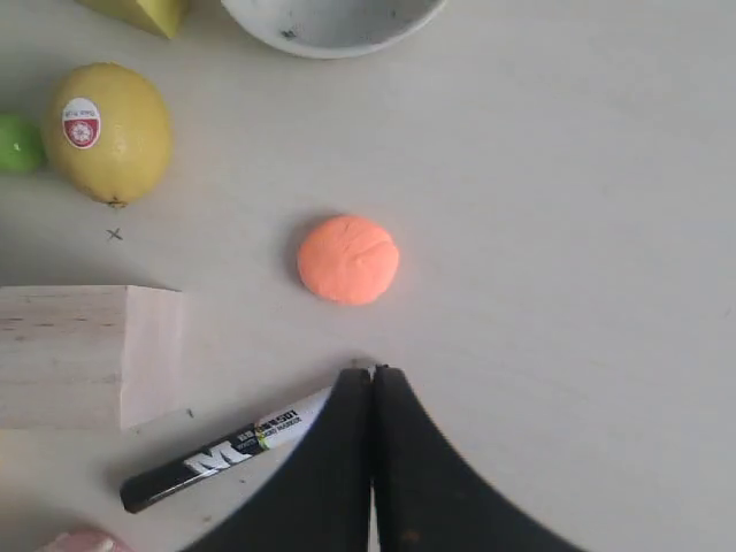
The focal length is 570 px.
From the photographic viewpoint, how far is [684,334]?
27.3cm

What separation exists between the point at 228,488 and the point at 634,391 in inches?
8.03

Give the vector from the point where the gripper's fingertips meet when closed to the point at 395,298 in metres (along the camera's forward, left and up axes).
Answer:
(0.170, -0.013, 0.010)

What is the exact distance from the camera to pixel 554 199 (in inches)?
11.41

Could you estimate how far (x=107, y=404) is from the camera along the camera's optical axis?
235 millimetres

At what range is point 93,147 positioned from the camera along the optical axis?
257mm

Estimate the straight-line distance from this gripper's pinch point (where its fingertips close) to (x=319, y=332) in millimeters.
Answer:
174

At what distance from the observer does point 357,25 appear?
1.006ft

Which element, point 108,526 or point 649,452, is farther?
point 108,526

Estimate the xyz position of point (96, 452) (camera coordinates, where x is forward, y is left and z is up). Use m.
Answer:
(0.297, 0.140, -0.104)

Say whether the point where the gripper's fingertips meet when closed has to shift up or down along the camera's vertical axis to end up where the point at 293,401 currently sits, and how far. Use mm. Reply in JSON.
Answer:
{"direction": "down", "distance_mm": 42}

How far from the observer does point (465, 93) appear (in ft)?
0.997

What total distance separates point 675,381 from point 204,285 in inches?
9.40

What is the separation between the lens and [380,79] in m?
0.310

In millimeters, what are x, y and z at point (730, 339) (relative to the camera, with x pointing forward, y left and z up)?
(271, -172, -41)

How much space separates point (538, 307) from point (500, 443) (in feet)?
0.224

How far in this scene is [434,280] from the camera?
0.290m

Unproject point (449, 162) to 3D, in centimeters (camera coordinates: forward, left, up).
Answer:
(29.8, -4.4, 4.8)

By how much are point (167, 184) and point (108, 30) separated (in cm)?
10.0

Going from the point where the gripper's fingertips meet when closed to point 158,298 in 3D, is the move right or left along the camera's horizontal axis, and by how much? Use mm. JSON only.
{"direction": "left", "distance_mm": 101}

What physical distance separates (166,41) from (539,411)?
0.282 m

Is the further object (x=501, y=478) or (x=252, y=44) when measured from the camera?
(x=252, y=44)

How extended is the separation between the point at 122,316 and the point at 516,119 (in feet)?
0.703

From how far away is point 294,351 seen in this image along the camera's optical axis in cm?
29.2

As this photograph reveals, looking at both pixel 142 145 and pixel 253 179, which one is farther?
pixel 253 179
